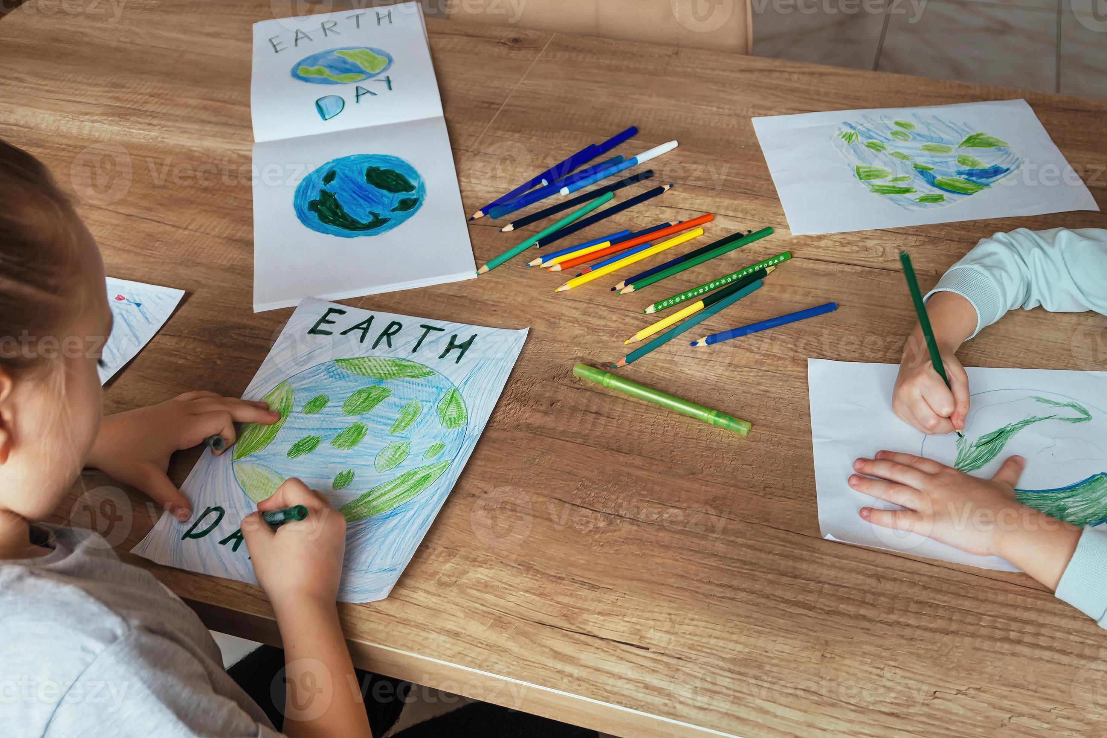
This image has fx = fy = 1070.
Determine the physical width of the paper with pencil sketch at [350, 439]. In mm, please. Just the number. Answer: 195
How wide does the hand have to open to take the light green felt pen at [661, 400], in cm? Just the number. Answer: 1.0
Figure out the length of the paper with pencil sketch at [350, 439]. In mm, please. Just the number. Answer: 338
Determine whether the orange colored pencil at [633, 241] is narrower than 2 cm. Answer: yes
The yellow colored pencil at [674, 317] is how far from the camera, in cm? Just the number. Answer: 91.5
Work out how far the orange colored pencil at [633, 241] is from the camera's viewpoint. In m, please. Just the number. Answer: 0.975
